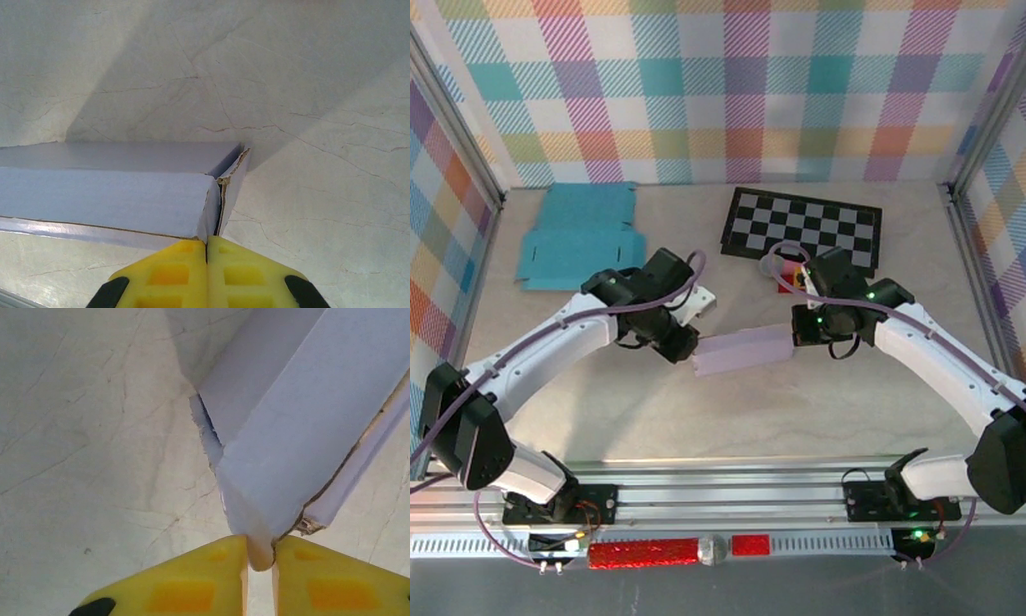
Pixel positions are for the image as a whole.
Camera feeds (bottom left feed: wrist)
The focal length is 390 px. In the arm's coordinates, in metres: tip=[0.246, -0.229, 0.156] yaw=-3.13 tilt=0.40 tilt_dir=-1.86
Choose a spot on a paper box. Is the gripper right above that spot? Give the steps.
Paper box: pixel (363, 347)
Going straight down, the gripper lands at: (228, 451)
Gap right in the image: about 0.027 m
Gap up in the image: about 0.049 m
Image right, in the arm's axes = (cos(yaw), sin(yaw)) = (cos(-3.13), sin(-3.13)) = (-1.000, -0.012)
Image up, in the arm's axes = (-sin(yaw), cos(yaw)) = (0.012, -1.000)
Move = gap right * image right + gap up * image up = 0.027 * (-1.000, -0.012) + 0.049 * (0.012, -1.000) = (-0.026, -0.049) m
Target = tip + move = (0.246, -0.229) + (-0.026, -0.049) = (0.220, -0.278) m
Length of the move = sqrt((-0.026)^2 + (-0.049)^2) = 0.055 m
Lined up (within 0.02 m)? 0.055 >= 0.02, so no
